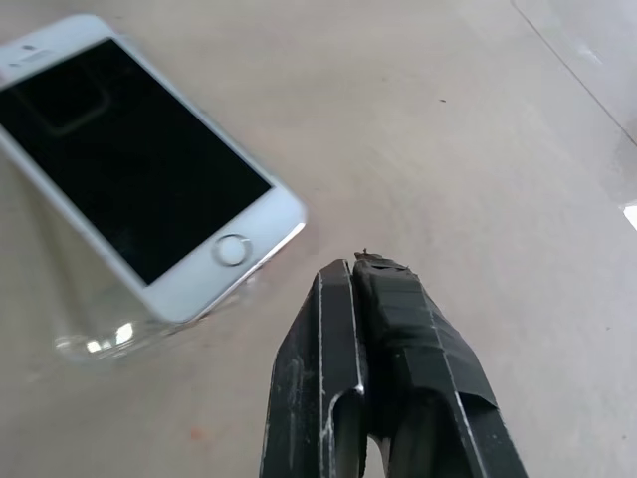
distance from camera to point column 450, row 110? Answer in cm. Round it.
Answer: 18
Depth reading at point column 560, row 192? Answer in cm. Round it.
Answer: 17
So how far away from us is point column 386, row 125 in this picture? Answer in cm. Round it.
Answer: 17
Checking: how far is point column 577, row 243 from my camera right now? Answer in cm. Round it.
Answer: 16
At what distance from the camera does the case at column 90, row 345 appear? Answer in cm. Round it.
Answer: 12
